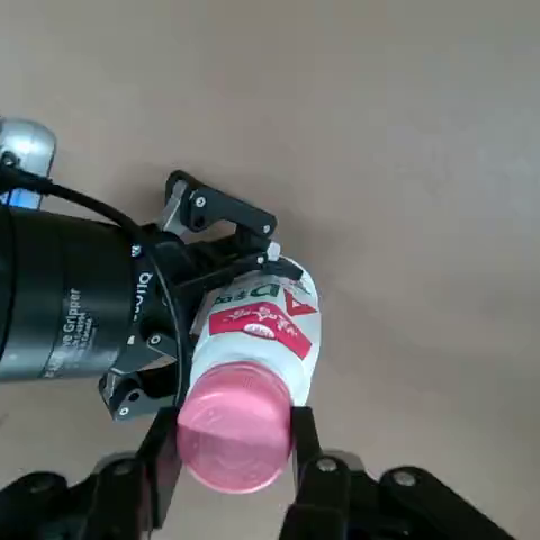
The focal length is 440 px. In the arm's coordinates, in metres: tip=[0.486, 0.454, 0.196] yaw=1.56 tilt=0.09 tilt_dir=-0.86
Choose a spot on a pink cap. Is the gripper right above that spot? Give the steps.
Pink cap: at (234, 424)
Spot straight below the gripper: (238, 424)
Error right in the image ≈ 0.001 m
Error up in the image ≈ 0.010 m
Image right, in the arm's axes = (cos(yaw), sin(yaw)) = (cos(1.56), sin(1.56)) = (0.011, 1.000)
Image up, in the arm's axes = (-sin(yaw), cos(yaw)) = (-1.000, 0.011)
Move = error right × image right + error up × image up = 0.001 × (0.011, 1.000) + 0.010 × (-1.000, 0.011) = (-0.010, 0.001) m
Target = tip + move = (0.486, 0.454) + (-0.010, 0.001) = (0.476, 0.455) m
Length of the move = √((-0.010)² + 0.001²) = 0.010 m
Lined up (within 0.02 m)? 0.010 < 0.02, so yes
